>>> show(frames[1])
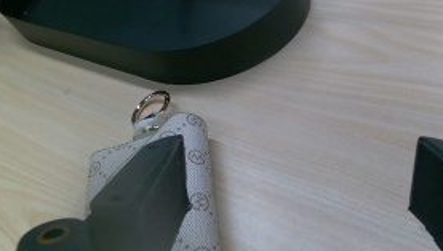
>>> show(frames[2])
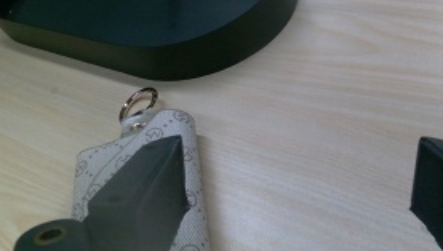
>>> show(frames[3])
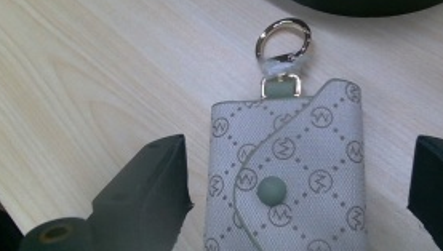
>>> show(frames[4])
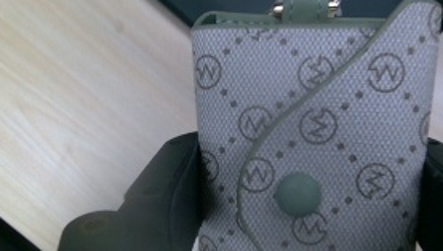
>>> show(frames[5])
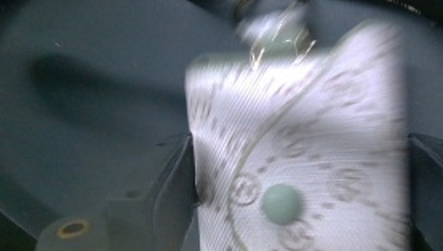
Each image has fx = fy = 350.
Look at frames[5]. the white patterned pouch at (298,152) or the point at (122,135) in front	The white patterned pouch at (298,152).
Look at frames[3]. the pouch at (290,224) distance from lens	11.9 centimetres.
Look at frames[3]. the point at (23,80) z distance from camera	22.3 centimetres.
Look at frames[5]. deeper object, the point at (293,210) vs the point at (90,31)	The point at (90,31).
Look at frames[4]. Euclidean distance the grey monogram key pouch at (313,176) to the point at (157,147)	15.6 centimetres.
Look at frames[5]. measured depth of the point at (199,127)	9.0 centimetres.
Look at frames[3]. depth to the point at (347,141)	12.6 centimetres.
